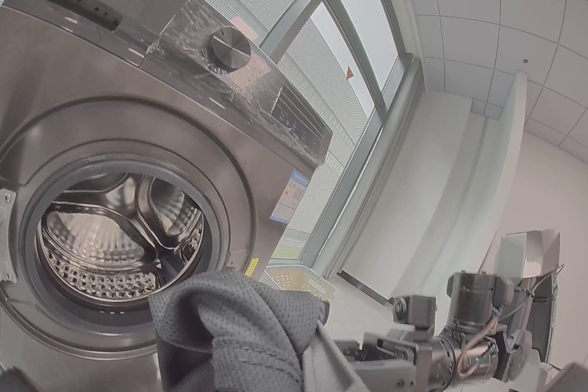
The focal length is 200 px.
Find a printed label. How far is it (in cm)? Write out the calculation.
Position in the image: (296, 187)
Edge pixels: (278, 221), (303, 174)
Size in pixels = √((303 - 278)² + (221 - 174)²) = 53 px
True size ≈ 11.6 cm
Distance = focal length × true size / size in pixels = 200 × 11.6 / 53 = 43.8 cm
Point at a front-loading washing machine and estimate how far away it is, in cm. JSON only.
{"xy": [150, 153], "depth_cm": 22.6}
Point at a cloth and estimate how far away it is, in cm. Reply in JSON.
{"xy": [257, 331], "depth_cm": 6.1}
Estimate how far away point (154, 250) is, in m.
0.559
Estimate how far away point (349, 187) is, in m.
2.111
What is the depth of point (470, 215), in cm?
178.5
